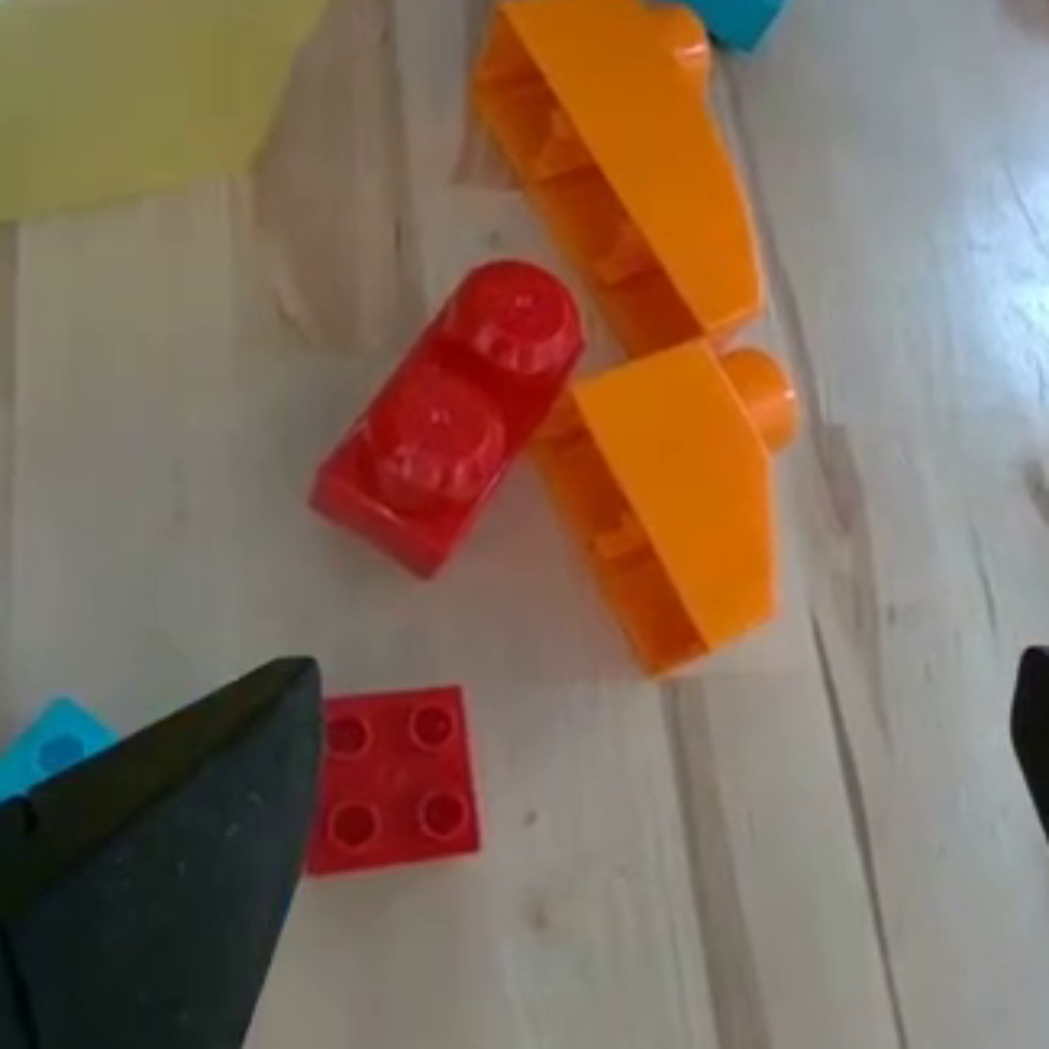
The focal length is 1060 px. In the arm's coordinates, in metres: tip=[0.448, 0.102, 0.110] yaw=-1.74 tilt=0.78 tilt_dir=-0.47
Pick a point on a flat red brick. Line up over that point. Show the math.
Flat red brick: pixel (388, 776)
Going straight down, the gripper lands at: (480, 832)
Error right in the image ≈ -0.021 m
Error up in the image ≈ 0.006 m
Image right, in the arm's axes = (cos(yaw), sin(yaw)) = (cos(-1.74), sin(-1.74)) = (-0.168, -0.986)
Image up, in the arm's axes = (-sin(yaw), cos(yaw)) = (0.986, -0.168)
Move = error right · image right + error up · image up = -0.021 · (-0.168, -0.986) + 0.006 · (0.986, -0.168) = (0.009, 0.020) m
New position = tip + move = (0.448, 0.102) + (0.009, 0.020) = (0.457, 0.122) m
Length of the move = √(0.009² + 0.020²) = 0.022 m
Lined up before moving (within 0.02 m)? 0.022 ≥ 0.02, so no
